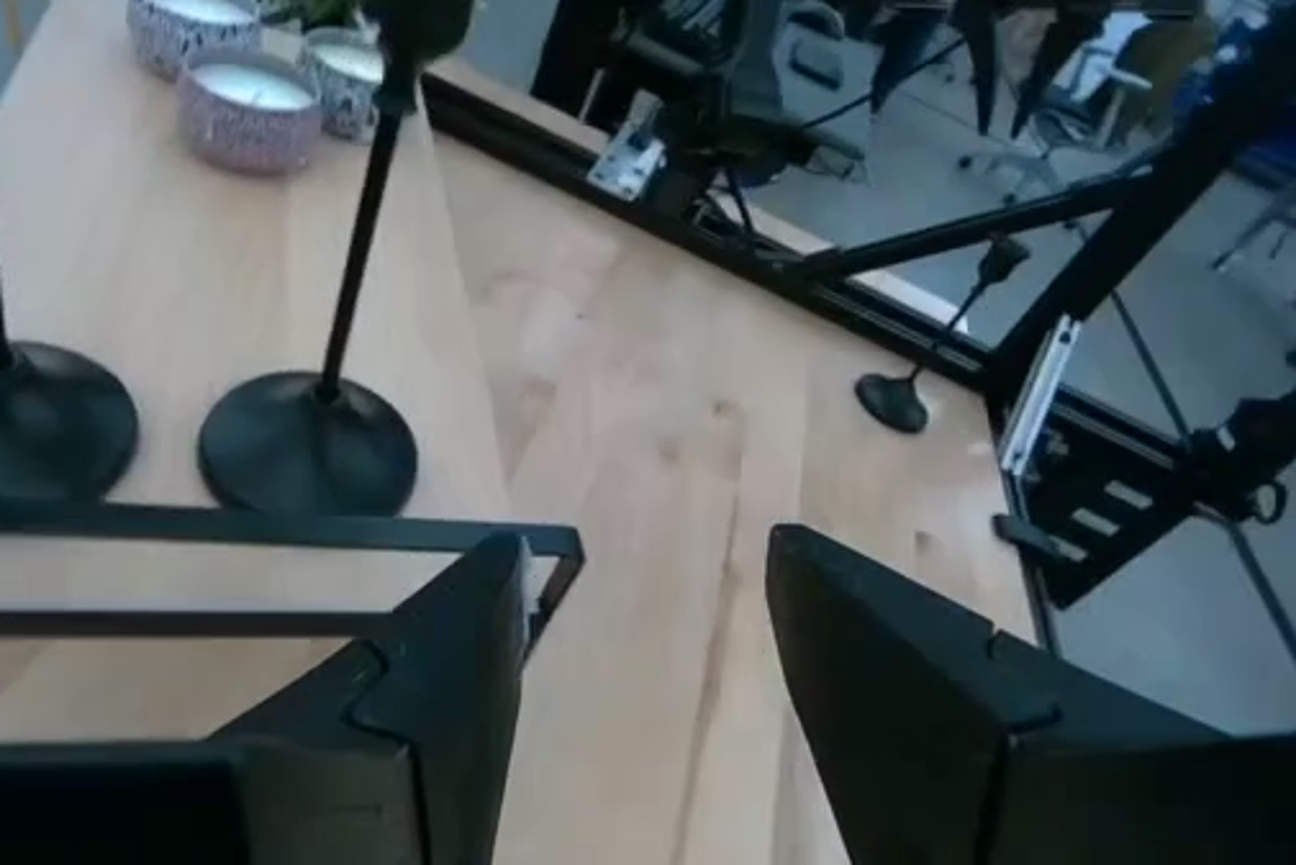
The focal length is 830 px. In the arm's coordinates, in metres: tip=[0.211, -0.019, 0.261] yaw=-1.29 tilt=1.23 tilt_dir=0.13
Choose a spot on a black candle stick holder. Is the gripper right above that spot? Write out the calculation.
Black candle stick holder: pixel (1, 417)
Spot straight below the gripper: below the image
Gap right in the image ≈ -0.124 m
Gap up in the image ≈ 0.092 m
Image right, in the arm's axes = (cos(yaw), sin(yaw)) = (cos(-1.29), sin(-1.29)) = (0.277, -0.961)
Image up, in the arm's axes = (-sin(yaw), cos(yaw)) = (0.961, 0.277)
Move = gap right × image right + gap up × image up = -0.124 × (0.277, -0.961) + 0.092 × (0.961, 0.277) = (0.054, 0.145) m
Target = tip + move = (0.211, -0.019) + (0.054, 0.145) = (0.265, 0.126) m
Distance to move = √(0.054² + 0.145²) = 0.155 m
Lined up (within 0.02 m)? 0.155 ≥ 0.02, so no
